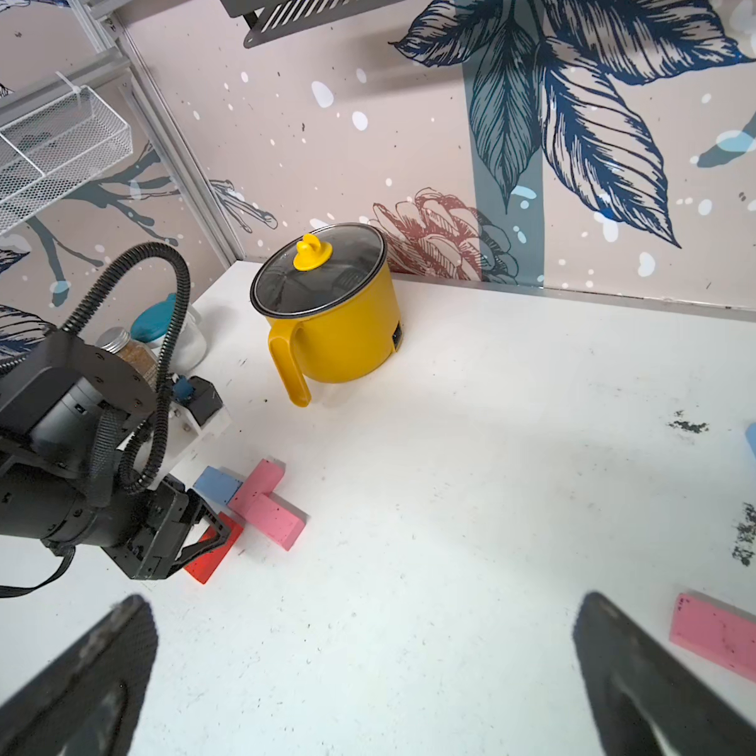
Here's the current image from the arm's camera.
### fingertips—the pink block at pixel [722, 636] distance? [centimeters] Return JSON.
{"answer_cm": 30.7}

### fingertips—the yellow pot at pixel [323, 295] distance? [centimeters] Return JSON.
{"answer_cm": 38.8}

